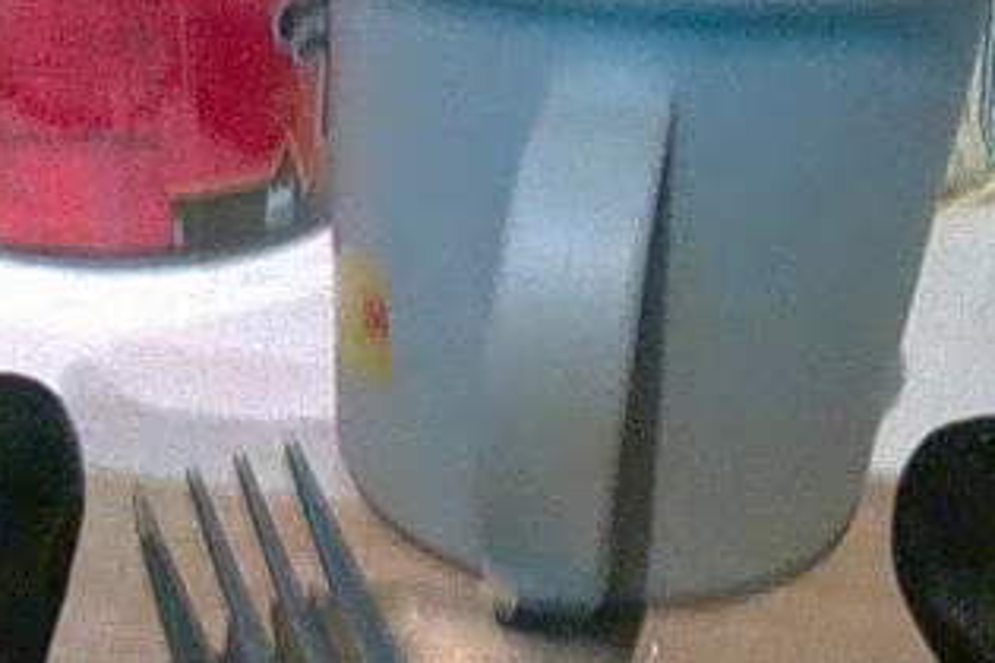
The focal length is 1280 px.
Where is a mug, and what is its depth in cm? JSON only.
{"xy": [649, 96], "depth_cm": 11.5}
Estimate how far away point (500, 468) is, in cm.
12.2
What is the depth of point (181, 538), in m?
0.169
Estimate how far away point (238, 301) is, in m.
0.241
